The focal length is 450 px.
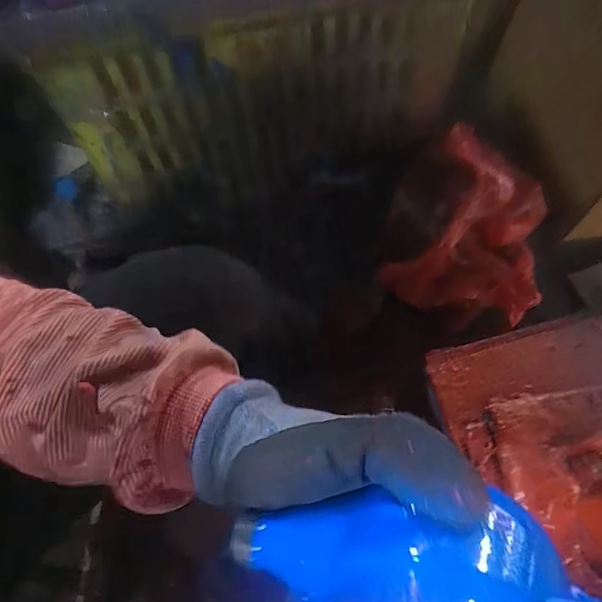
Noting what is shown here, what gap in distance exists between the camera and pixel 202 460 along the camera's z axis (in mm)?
217

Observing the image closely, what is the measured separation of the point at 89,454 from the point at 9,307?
103mm

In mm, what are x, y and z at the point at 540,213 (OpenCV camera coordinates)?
(335, -122, 629)

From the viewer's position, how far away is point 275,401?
0.228 meters

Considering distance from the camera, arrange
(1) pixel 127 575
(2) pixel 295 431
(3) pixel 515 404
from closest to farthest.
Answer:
(2) pixel 295 431, (3) pixel 515 404, (1) pixel 127 575

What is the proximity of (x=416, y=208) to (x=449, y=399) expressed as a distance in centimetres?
26.1

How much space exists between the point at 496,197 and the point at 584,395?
241 millimetres

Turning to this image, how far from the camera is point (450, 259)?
1.778 feet

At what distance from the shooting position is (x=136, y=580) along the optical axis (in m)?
0.623

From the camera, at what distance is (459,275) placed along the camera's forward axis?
564mm

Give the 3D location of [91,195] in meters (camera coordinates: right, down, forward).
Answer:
(-0.347, -0.174, 0.744)

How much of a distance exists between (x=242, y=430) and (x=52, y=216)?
2.356 ft

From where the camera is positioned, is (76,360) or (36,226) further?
(36,226)

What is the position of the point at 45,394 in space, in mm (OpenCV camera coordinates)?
(-139, 51, 244)

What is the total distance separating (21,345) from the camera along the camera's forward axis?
25.3 cm

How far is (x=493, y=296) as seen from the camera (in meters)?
0.601

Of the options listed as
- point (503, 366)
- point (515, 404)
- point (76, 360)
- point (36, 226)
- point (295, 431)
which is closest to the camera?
point (295, 431)

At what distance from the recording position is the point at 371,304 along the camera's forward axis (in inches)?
27.97

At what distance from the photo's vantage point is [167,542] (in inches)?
24.70

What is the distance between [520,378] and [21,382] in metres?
0.429

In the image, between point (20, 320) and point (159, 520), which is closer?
point (20, 320)

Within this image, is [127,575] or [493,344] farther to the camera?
[127,575]

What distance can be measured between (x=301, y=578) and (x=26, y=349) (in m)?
0.189
